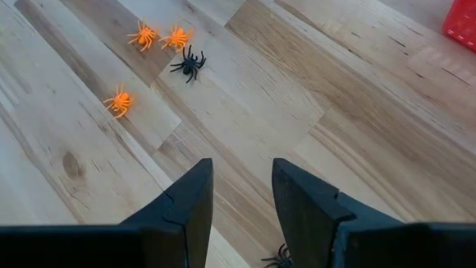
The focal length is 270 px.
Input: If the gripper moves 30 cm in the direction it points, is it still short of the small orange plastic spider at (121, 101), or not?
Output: Nope
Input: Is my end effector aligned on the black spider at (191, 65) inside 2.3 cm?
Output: Nope
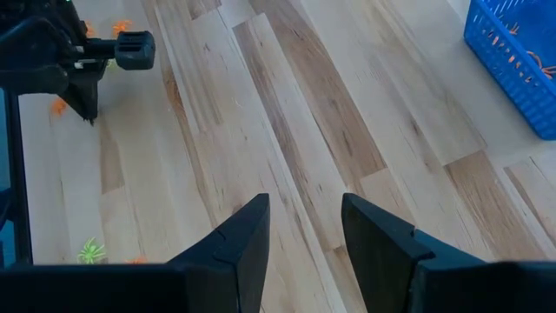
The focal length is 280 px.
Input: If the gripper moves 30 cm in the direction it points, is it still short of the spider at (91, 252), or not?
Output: Nope
